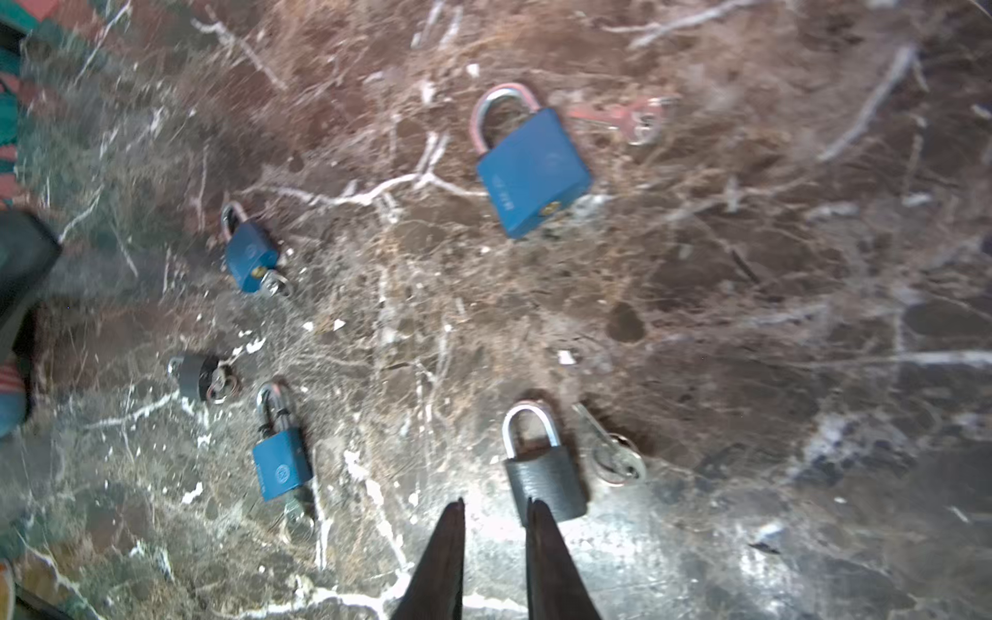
Looking at the image, are the gripper's fingertips to the left or to the right of the grey padlock at x=546, y=479?
Left.
is the gripper's straight-ahead path within 0.05 m of the key at x=610, y=455? Answer yes or no.
No.
